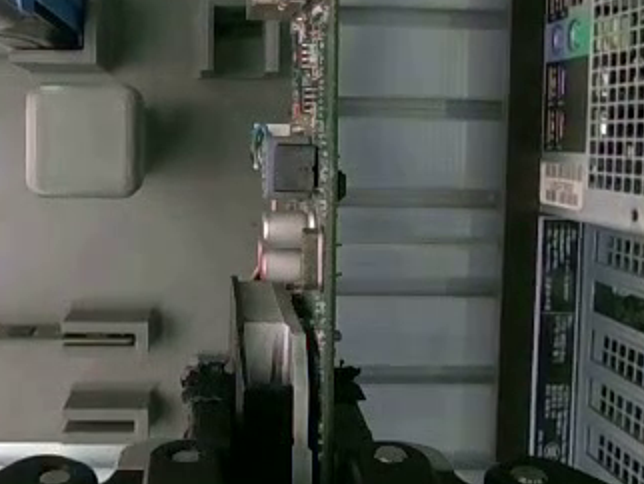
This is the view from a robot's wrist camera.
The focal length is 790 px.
The surface at column 93, row 223 sits 331 mm from the camera.
The real-world distance between the surface at column 137, row 125 and the surface at column 643, row 273 is approximately 204 mm.
Of the surface at column 545, row 387 and the surface at column 137, row 125, the more distant from the viewpoint is the surface at column 545, row 387.
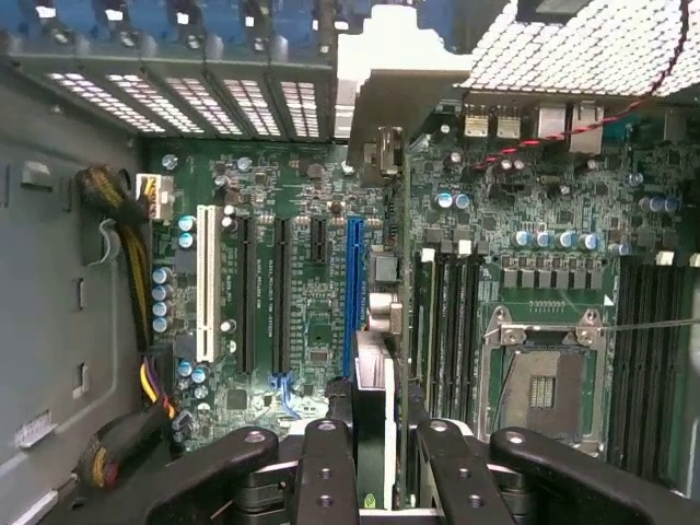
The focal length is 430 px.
The surface at column 649, row 66 sits 172 mm from the camera.
The real-world distance between the open CPU socket at column 548, row 377 and the surface at column 243, row 337 is approximately 182 mm.
Of the gpu at column 376, row 404 and the open CPU socket at column 548, row 377, the more distant from the viewpoint is the open CPU socket.
